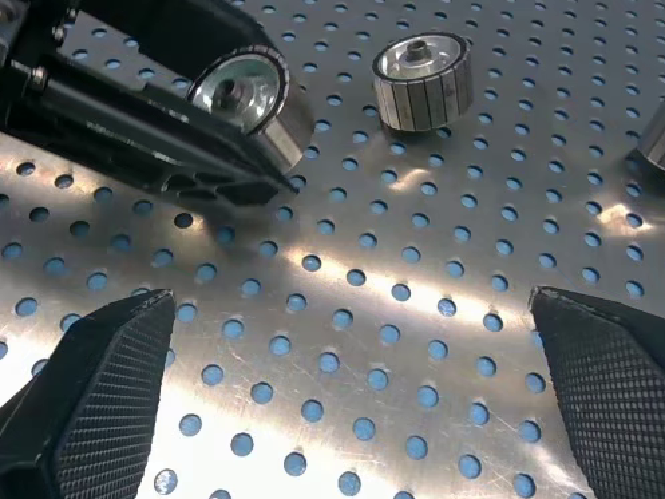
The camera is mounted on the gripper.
**Question:** the depth at the spot at (485, 281)? A rough figure will do. Spell it out.
**Answer:** Eighteen centimetres

**Question:** Find the depth of the spot at (240, 158). A rough figure will do. Spell it out.
**Answer:** Fifteen centimetres

**Question:** Could you figure out which of the spot at (588, 16) and the spot at (517, 153) is farther away?
**Answer:** The spot at (588, 16)

